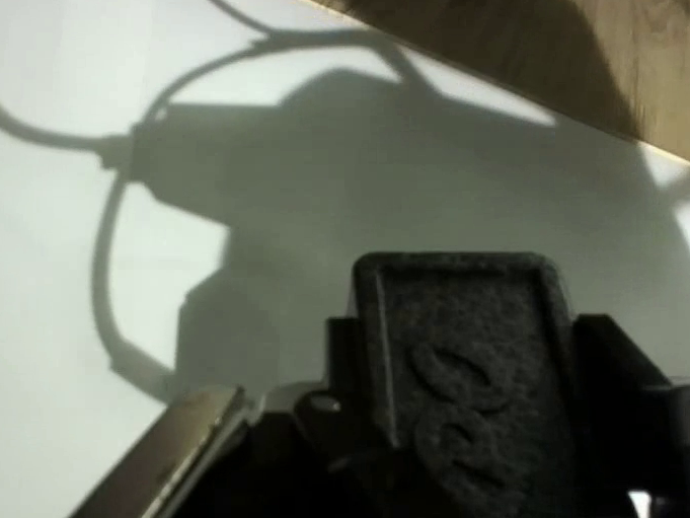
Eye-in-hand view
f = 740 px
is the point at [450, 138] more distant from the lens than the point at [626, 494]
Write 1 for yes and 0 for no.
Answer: 1
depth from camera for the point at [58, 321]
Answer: 11.2 inches
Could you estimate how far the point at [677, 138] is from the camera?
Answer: 23.8 inches
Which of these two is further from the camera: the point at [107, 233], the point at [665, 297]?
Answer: the point at [665, 297]
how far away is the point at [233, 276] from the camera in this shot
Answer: 13.1 inches
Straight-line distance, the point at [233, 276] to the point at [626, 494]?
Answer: 8.8 inches
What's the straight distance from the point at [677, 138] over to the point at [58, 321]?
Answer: 20.1 inches
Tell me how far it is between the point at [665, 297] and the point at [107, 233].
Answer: 12.3 inches
